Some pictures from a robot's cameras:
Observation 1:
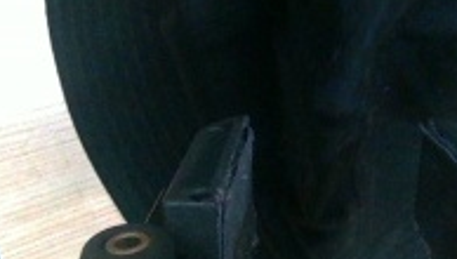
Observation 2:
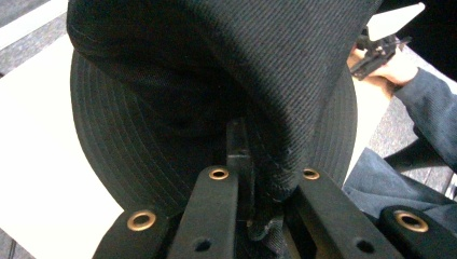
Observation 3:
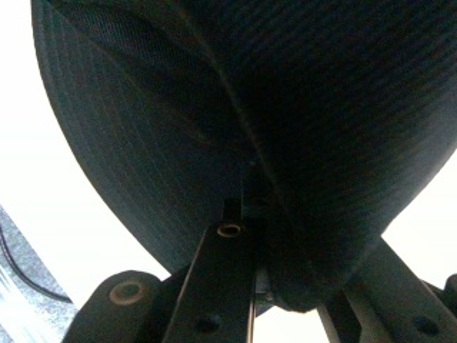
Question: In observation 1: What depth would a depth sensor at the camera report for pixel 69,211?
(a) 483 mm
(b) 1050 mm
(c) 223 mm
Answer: c

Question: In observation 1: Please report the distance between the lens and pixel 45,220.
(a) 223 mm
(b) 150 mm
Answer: a

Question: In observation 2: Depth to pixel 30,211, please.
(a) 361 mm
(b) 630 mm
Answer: a

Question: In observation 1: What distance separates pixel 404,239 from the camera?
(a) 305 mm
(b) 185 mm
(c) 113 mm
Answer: b

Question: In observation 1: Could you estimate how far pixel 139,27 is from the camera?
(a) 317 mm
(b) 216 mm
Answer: b

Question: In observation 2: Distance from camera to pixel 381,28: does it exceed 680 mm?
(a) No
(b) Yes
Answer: a

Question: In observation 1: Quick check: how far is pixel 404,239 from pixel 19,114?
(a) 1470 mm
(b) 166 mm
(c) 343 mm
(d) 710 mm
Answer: b

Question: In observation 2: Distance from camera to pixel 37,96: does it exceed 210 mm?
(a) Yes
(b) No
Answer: a

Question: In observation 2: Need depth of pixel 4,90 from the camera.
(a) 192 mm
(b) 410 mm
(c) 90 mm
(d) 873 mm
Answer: b

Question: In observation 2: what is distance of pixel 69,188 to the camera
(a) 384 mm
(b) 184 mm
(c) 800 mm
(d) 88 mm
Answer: a

